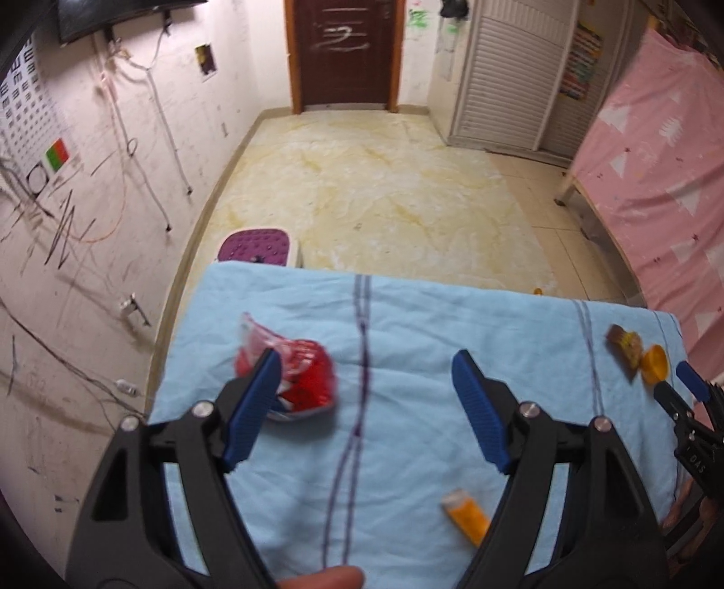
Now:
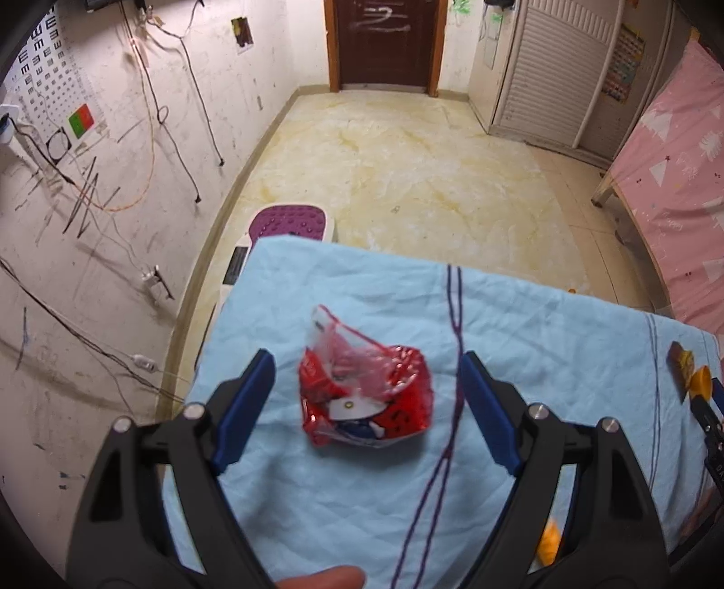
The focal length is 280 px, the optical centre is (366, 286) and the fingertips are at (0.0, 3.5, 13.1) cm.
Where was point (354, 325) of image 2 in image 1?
[274, 327]
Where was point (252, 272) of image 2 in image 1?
[203, 292]
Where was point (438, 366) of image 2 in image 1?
[344, 357]
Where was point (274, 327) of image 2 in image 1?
[220, 333]
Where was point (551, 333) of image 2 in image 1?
[457, 326]
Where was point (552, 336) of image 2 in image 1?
[458, 328]
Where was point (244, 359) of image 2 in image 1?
[198, 359]
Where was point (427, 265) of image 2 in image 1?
[340, 276]
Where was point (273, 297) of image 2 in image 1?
[218, 310]
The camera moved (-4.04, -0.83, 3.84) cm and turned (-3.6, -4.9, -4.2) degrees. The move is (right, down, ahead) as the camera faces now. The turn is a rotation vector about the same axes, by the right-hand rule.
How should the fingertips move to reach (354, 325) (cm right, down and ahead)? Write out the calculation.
Same point in image 1: (274, 327)
Lens distortion: too large to triangulate
Depth by eye: about 15.4 cm
Right of the camera = (x - centre x) * depth / focal length = (354 - 366) * 15.4 / 280 = -0.7 cm
Down from the camera = (y - centre y) * depth / focal length = (325 - 286) * 15.4 / 280 = 2.1 cm
Offset = (right, down, depth) - fingertips = (-0.7, 2.1, 15.4) - (0.0, 3.5, 13.1) = (-0.7, -1.4, 2.3) cm
Would closing now pinch that exact spot? no
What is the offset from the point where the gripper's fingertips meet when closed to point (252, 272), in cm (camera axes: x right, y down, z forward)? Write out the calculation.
Same point in image 1: (203, 292)
Lens distortion: too large to triangulate
Depth by eye: about 17.5 cm
Right of the camera: about -7.6 cm
Down from the camera: about -0.9 cm
Offset = (right, down, depth) - fingertips = (-7.6, -0.9, 17.5) - (0.0, 3.5, 13.1) = (-7.6, -4.4, 4.4) cm
Would closing now pinch that exact spot? no
